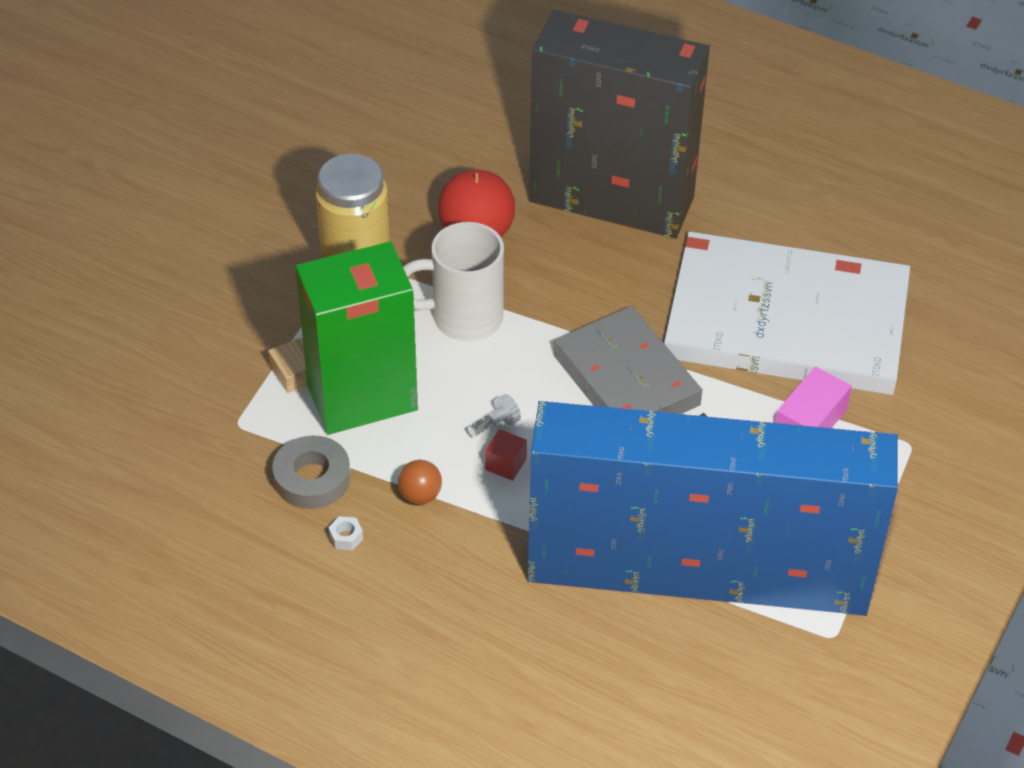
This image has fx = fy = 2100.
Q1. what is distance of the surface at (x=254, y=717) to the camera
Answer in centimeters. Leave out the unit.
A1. 172

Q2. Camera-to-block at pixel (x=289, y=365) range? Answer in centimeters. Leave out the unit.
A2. 194

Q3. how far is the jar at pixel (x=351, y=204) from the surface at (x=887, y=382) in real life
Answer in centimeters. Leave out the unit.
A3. 52

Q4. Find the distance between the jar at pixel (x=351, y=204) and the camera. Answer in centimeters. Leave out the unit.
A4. 195

